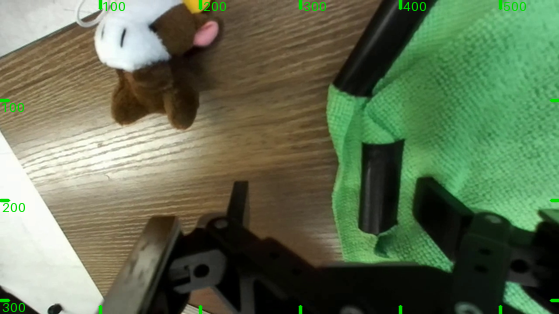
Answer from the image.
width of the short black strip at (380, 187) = 1.9 cm
